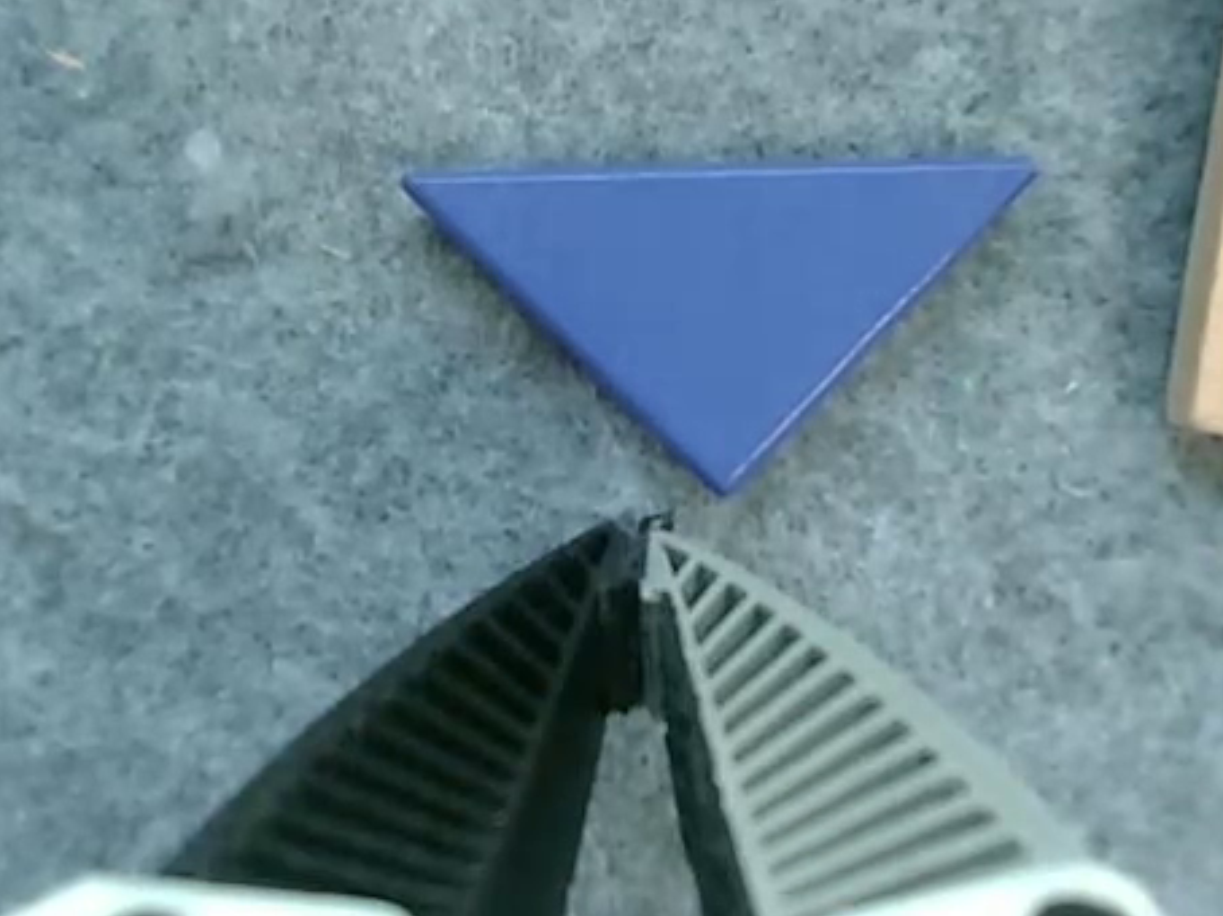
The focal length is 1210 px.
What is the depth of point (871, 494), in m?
0.12
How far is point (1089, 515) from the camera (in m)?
0.12
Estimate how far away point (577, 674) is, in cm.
10.6
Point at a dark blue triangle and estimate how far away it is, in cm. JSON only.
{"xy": [723, 284], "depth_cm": 11.7}
